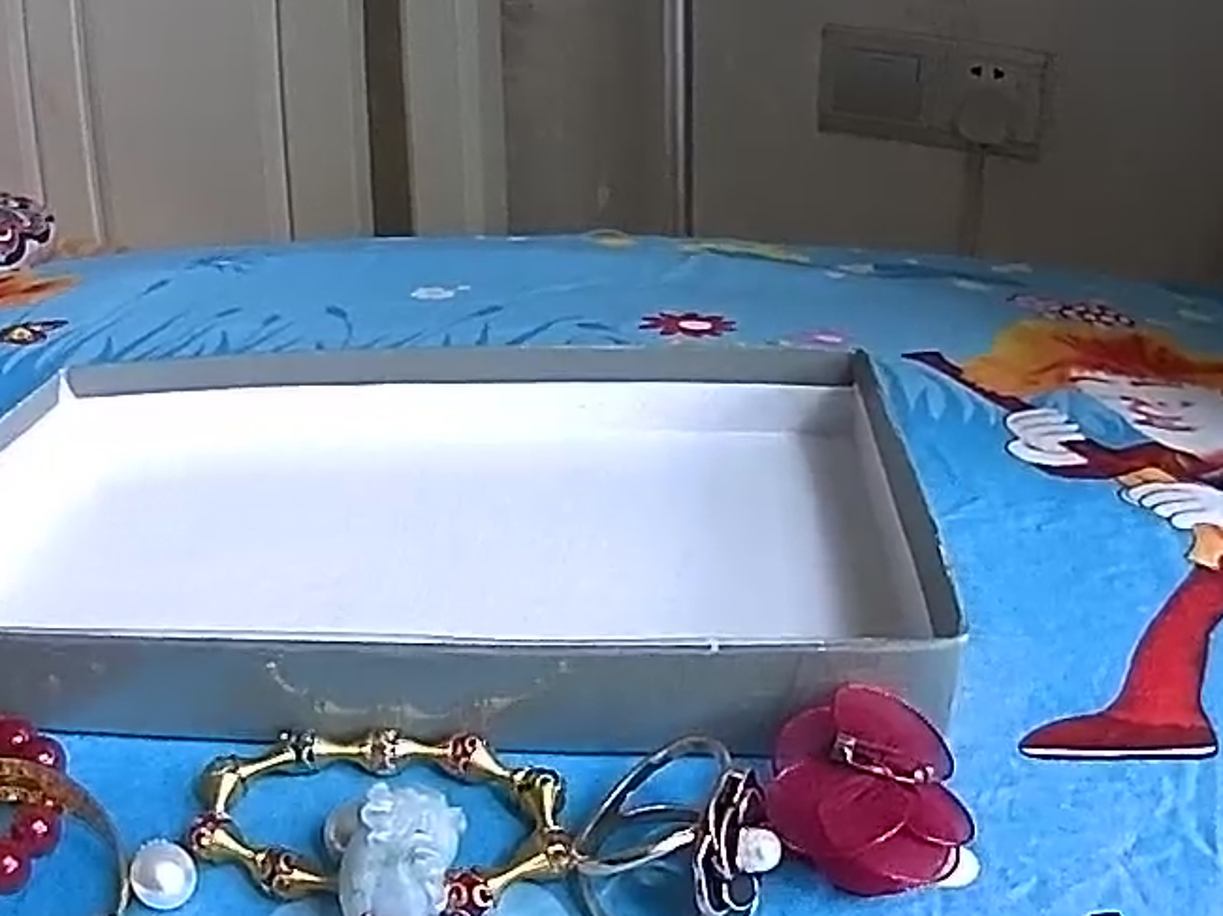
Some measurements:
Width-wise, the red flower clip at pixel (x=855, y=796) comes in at 0.045 m.
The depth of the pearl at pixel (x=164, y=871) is 0.218 m.
